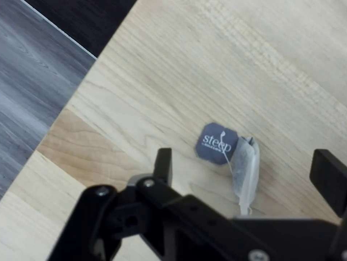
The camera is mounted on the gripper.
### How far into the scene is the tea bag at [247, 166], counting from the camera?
Estimated at 17.5 cm.

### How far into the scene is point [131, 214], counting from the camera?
Estimated at 11.4 cm.

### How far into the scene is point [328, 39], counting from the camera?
Estimated at 17.2 cm.

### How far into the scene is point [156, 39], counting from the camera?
Estimated at 18.6 cm.

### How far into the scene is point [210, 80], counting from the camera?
Estimated at 18.7 cm.

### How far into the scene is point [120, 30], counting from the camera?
Estimated at 18.8 cm.

